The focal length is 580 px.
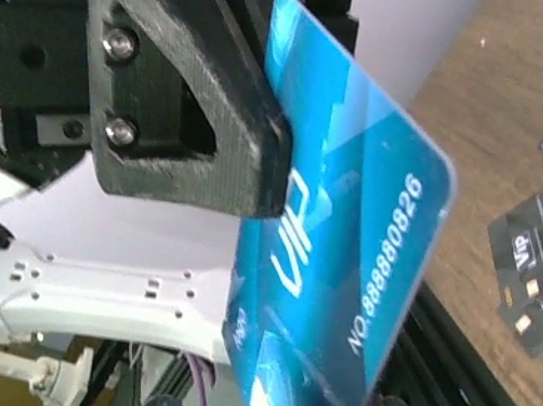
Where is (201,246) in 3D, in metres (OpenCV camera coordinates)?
(-0.096, 0.060, 0.787)

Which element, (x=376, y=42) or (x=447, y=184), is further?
(x=376, y=42)

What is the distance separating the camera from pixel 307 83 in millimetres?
88

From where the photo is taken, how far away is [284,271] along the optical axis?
0.103 metres

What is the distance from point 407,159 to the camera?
66mm

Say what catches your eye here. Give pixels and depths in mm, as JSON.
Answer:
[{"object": "glossy blue plastic card", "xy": [336, 295], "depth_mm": 86}]

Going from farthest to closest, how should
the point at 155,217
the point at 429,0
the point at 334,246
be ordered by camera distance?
the point at 155,217 → the point at 429,0 → the point at 334,246

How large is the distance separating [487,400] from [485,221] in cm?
14.7

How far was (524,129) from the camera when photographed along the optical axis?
48.5 centimetres

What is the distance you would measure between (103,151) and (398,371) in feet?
1.298

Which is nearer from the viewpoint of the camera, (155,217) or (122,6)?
(122,6)

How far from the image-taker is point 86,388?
4.342ft

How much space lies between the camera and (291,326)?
0.338ft

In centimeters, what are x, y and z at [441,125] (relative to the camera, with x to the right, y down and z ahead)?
(17.2, -7.9, 59.2)

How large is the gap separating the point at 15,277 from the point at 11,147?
12.20 inches

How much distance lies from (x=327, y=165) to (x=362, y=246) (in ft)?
0.045

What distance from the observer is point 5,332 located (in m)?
0.440

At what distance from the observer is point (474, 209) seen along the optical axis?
49.4 cm
